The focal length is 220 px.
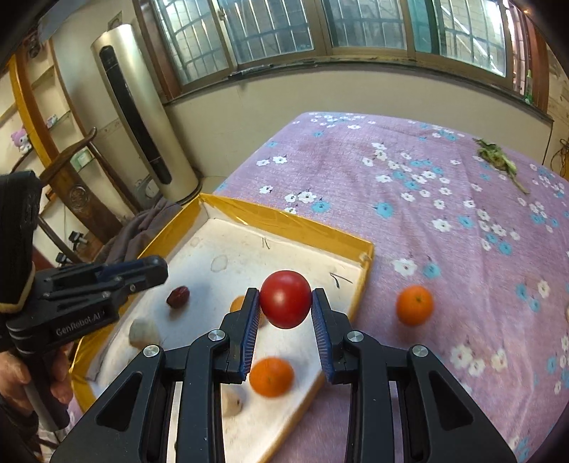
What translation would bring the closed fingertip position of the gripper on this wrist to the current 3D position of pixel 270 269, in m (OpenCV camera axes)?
(-0.014, -0.003, 0.101)

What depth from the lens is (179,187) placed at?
171.0 centimetres

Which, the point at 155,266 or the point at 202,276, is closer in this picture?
the point at 155,266

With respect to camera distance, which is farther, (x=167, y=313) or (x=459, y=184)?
(x=459, y=184)

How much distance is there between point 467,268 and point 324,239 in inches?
6.56

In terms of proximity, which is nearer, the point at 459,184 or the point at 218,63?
the point at 459,184

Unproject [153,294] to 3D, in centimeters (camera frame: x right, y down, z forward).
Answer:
(-16.1, 7.0, 23.2)

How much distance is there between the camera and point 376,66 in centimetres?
74.7

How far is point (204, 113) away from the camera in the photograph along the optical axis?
4.589ft

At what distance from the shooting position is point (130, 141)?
4.403ft

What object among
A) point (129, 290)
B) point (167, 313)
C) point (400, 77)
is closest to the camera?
point (129, 290)

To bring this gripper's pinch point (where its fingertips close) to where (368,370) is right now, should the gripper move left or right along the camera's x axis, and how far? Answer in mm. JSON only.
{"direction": "right", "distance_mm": 26}

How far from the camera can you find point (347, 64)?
0.809m

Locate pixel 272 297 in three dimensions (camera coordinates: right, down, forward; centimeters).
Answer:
(-0.5, 3.0, 10.8)

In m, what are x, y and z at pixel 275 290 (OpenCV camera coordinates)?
(-0.004, 0.027, 0.109)

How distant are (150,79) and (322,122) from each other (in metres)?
1.631

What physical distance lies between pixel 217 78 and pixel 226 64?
146 mm

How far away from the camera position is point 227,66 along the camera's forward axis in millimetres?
1209

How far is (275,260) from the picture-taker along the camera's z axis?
0.236 meters

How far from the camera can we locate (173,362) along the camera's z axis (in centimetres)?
6.1

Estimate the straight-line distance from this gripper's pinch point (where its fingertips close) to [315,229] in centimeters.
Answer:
9.9

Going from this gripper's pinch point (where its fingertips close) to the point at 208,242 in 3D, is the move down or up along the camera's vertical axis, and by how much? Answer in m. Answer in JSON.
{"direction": "up", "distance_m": 0.031}

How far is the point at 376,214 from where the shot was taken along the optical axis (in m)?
0.253

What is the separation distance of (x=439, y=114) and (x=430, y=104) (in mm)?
70

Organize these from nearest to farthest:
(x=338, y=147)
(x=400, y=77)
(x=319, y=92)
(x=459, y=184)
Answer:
(x=459, y=184), (x=338, y=147), (x=400, y=77), (x=319, y=92)

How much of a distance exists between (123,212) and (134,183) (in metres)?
0.282

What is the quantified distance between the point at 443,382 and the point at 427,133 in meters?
0.500
